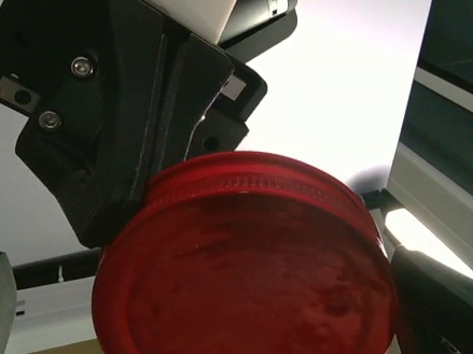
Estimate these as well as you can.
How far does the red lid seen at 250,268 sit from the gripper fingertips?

0.017 meters

